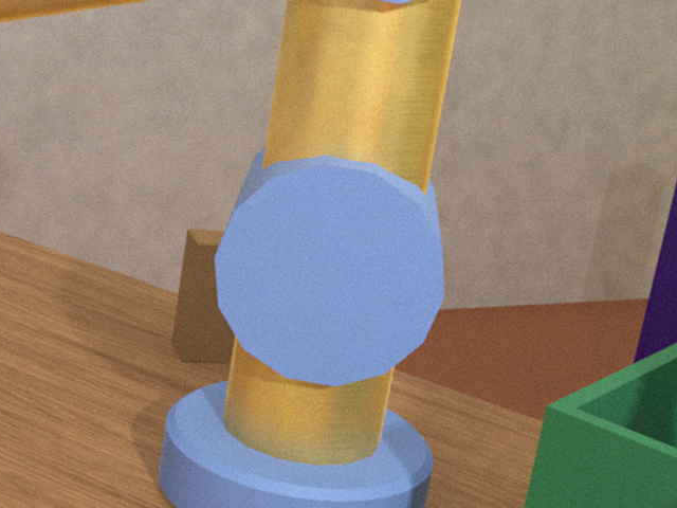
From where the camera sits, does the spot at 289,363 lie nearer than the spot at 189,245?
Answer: yes
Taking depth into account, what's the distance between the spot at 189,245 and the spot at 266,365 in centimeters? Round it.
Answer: 20 centimeters
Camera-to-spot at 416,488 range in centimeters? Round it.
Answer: 68 centimeters
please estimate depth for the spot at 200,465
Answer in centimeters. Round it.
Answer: 66 centimeters
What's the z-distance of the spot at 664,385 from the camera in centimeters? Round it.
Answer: 63 centimeters
